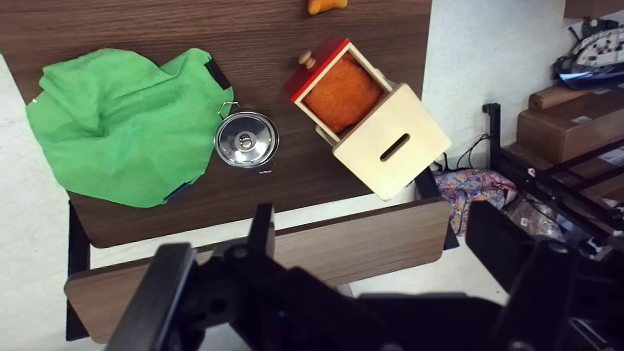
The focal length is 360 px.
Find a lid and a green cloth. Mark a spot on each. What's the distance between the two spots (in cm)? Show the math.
Lid: at (245, 139), depth ≈ 57.6 cm
Green cloth: at (124, 118), depth ≈ 52.8 cm
Offset across the image ≈ 17.2 cm
Depth offset = 57.6 - 52.8 = 4.8 cm
Straight-line distance = sqrt(offset across the image^2 + depth offset^2) = sqrt(17.2^2 + 4.8^2) = 17.9 cm
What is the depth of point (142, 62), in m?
0.502
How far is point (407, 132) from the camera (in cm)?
53.1
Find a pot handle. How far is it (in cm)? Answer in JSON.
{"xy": [228, 103], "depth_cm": 57.2}
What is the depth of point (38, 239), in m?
1.260
